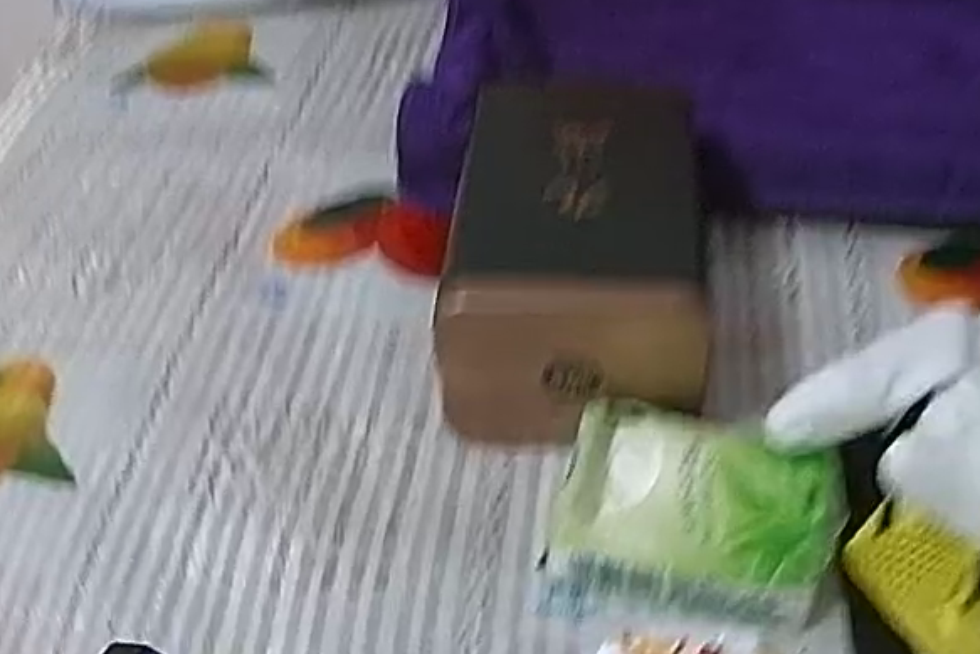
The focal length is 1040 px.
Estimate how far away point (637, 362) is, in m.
0.30
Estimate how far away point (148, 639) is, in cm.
27.2
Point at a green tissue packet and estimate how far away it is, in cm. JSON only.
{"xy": [671, 511], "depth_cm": 28.1}
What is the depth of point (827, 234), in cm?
40.6
